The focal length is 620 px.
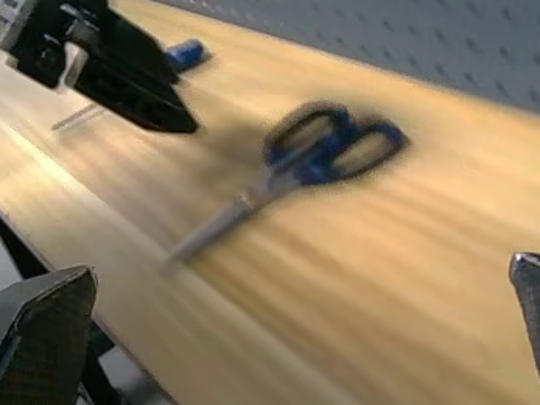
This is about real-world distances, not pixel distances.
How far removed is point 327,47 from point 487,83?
151 mm

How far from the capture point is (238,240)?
34.4 centimetres

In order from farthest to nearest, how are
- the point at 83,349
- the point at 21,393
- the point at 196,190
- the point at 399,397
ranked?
the point at 196,190
the point at 399,397
the point at 83,349
the point at 21,393

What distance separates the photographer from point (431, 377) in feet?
0.822

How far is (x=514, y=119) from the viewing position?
0.395 metres

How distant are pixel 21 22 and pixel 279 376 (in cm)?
23.6

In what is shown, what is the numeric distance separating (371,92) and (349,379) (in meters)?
0.251

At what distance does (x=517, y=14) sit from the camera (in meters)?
0.372

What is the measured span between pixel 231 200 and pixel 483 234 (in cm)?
14.8

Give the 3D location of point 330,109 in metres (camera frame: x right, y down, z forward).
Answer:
(0.040, -0.061, 0.417)

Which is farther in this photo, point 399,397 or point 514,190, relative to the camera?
point 514,190

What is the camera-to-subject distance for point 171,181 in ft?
1.332

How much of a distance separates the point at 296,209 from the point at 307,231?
0.072 ft

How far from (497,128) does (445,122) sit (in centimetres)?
3.2

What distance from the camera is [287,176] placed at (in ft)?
1.256

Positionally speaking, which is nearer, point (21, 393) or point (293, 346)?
point (21, 393)

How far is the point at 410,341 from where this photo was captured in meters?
0.267

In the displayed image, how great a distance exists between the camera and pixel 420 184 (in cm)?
35.8

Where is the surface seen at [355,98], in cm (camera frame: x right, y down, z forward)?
(6.1, -7.4, 44.8)

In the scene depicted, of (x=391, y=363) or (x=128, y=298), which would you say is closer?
(x=391, y=363)

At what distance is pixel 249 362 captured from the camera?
27.4cm

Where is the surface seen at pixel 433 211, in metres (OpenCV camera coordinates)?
(0.089, 0.005, 0.338)

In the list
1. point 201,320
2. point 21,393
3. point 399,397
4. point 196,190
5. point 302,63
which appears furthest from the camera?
point 302,63
